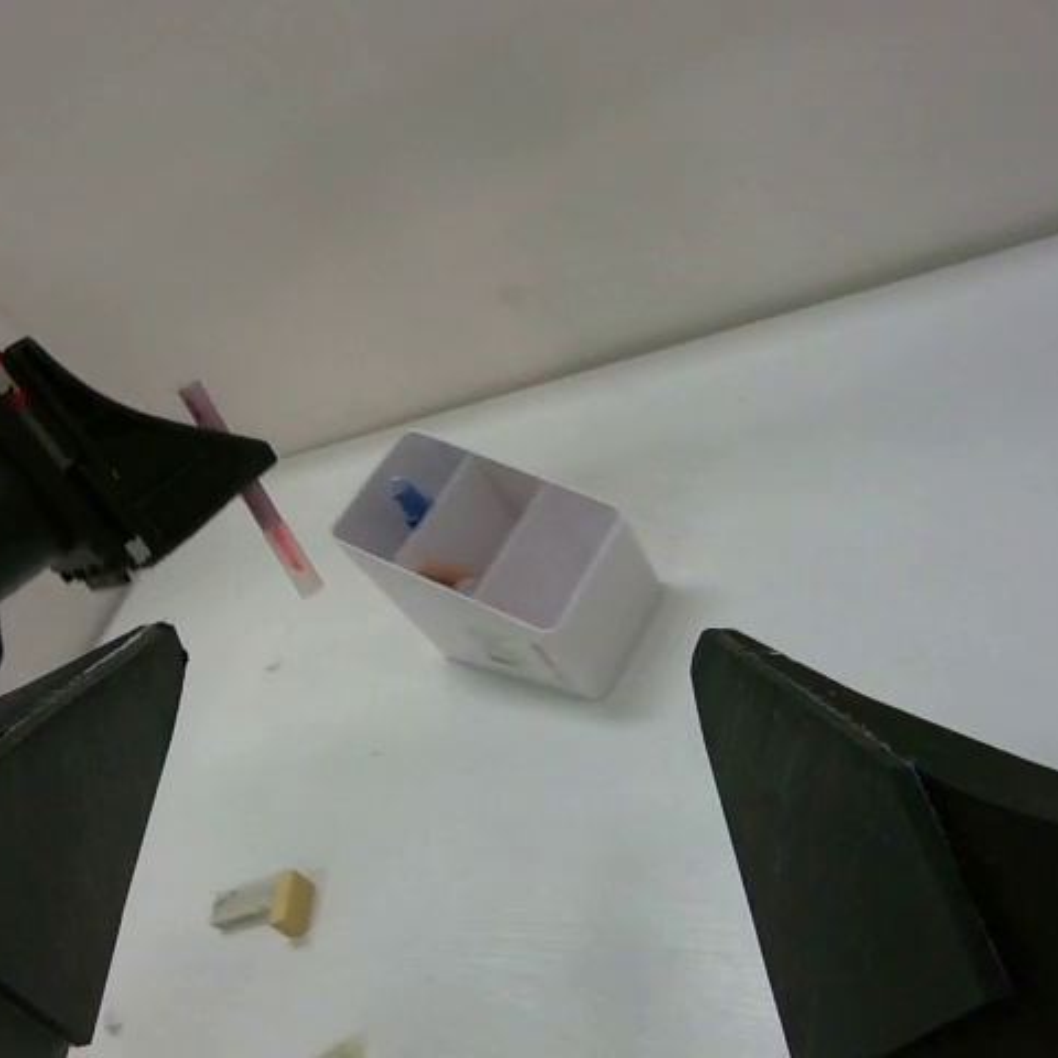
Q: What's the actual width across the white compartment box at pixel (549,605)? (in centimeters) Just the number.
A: 13.1
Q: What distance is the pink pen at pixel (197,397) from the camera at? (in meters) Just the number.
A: 0.405
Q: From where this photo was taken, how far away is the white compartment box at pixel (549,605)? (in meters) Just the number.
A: 0.510
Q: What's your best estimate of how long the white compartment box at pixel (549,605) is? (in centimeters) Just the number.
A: 19.7
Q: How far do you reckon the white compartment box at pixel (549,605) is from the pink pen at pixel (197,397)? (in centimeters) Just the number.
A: 23.3
